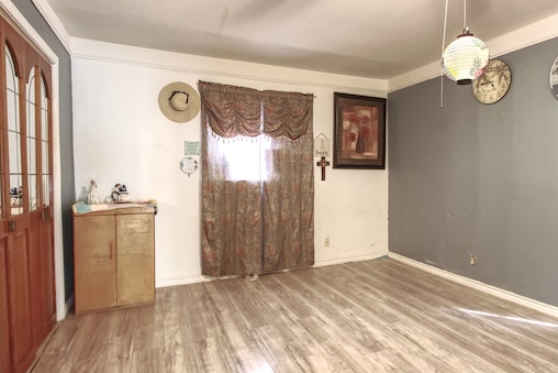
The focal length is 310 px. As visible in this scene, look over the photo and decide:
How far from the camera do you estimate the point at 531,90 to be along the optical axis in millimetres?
2539

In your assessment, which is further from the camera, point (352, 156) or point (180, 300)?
point (352, 156)

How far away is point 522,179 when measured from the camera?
2647 mm

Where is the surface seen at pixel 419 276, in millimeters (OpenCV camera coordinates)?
(1602, 1024, 3496)

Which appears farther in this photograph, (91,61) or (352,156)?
(352,156)

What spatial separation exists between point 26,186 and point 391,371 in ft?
8.21

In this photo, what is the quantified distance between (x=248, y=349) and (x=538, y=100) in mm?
3031

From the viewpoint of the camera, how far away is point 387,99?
168 inches

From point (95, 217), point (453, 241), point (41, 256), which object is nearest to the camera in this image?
point (41, 256)

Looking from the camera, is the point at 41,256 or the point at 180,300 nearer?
the point at 41,256

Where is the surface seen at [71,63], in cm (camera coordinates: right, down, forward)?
(-194, -117, 309)

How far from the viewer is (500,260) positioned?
2844 millimetres

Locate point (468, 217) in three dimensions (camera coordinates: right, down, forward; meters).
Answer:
(1.98, 0.32, 3.14)

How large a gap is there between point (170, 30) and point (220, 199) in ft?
5.60

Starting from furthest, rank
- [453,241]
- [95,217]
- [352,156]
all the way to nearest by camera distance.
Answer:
[352,156], [453,241], [95,217]

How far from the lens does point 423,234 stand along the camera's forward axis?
3722mm

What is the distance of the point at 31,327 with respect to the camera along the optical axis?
2096mm

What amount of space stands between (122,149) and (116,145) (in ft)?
0.19

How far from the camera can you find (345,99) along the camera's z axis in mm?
4031

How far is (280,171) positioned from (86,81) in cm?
213

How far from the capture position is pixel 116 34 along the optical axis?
2.96m

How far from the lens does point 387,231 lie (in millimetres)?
4366

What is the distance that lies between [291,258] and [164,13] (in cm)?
280
